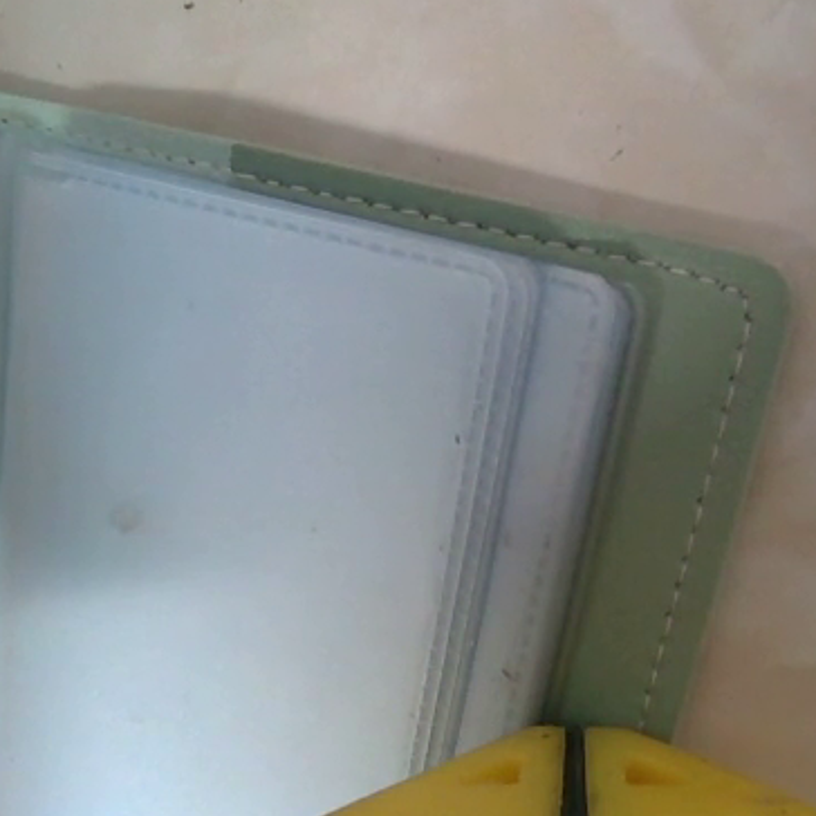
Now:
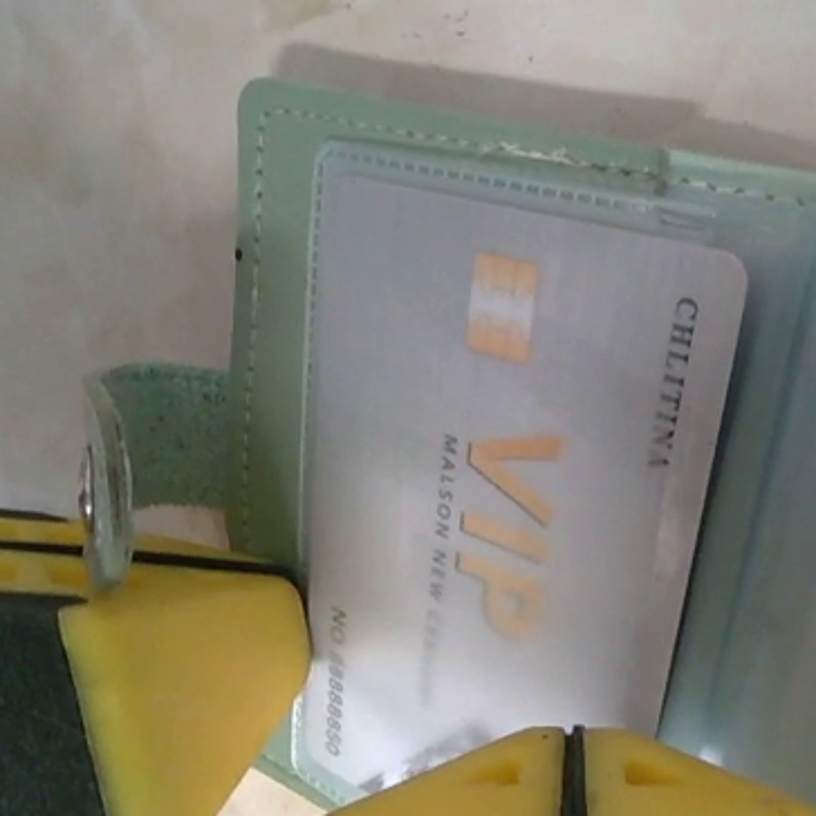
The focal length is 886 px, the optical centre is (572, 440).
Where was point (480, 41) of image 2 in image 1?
[12, 45]
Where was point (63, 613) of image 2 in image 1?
moved
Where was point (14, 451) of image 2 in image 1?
out of view
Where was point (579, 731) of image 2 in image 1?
on the gripper
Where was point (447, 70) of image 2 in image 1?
out of view
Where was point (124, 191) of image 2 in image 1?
out of view
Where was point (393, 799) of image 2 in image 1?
on the gripper
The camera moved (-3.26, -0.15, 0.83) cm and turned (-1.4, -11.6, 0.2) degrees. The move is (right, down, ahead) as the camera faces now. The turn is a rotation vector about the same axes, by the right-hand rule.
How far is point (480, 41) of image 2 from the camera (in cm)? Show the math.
In image 1: (12, 45)
Lens distortion: too large to triangulate
Estimated depth ≈ 10.1 cm
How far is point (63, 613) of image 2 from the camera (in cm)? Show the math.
In image 1: it moved, so can't triangulate
Estimated depth ≈ 8.8 cm
